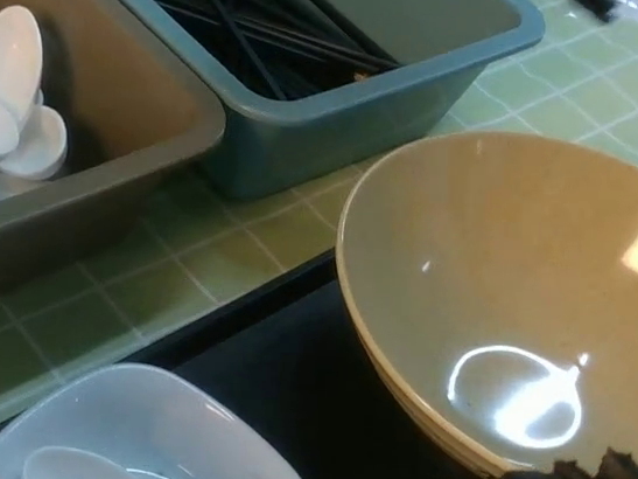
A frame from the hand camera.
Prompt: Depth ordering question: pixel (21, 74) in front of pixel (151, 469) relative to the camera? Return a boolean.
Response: false

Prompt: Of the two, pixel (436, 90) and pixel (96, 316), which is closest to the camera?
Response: pixel (96, 316)

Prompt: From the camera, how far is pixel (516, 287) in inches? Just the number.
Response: 21.2

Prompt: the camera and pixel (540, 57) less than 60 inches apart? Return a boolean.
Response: true

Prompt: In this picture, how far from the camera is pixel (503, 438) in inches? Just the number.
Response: 19.6

